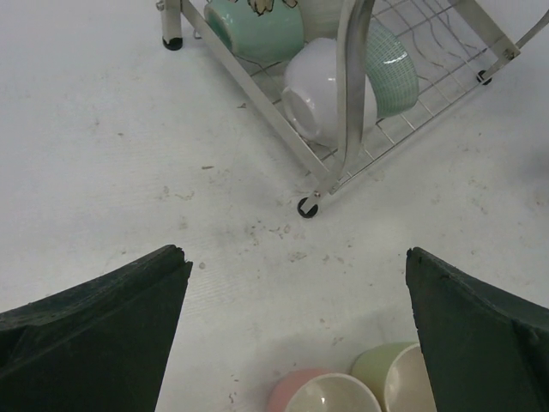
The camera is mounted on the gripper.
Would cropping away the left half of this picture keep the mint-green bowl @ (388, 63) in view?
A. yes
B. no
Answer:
A. yes
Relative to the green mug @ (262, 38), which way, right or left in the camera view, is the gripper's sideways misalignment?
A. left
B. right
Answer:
B. right
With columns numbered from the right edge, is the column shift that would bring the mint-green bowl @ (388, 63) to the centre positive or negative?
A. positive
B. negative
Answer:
A. positive
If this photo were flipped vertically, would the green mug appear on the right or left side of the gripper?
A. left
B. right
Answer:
A. left
